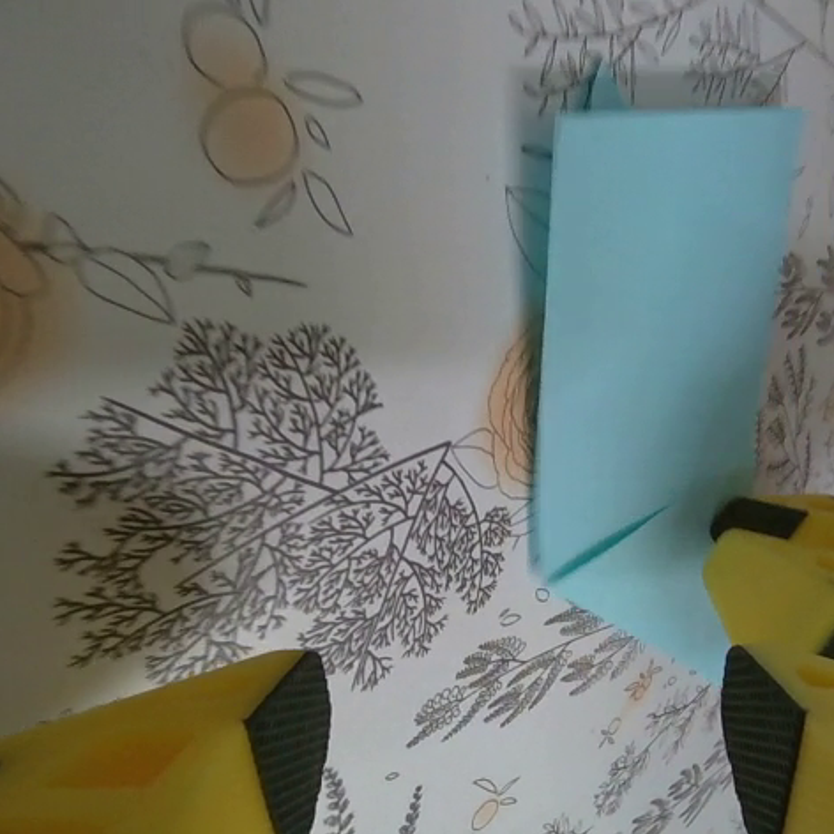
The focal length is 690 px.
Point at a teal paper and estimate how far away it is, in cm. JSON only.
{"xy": [668, 219], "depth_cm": 14.7}
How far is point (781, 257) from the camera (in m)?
0.184
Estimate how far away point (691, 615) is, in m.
0.206
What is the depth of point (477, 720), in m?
0.155
